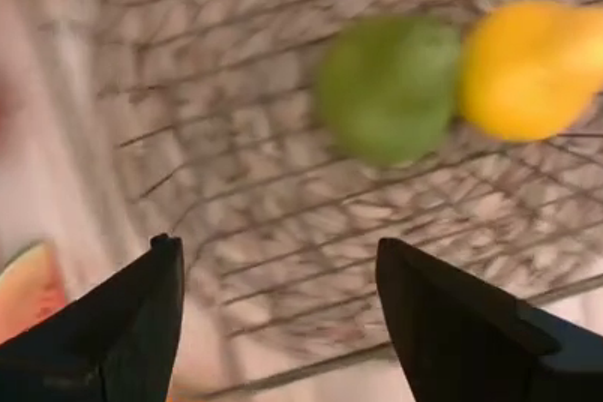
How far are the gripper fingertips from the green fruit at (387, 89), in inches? Approximately 5.7 in.
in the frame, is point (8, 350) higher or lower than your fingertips Point (8, 350) is lower in the frame.
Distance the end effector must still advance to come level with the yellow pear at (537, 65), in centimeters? 14.2 cm from the fingertips.
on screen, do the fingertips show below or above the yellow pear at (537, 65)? In the camera image, the fingertips are below the yellow pear at (537, 65).
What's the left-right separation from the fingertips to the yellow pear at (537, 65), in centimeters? Approximately 13.3 cm to the right.
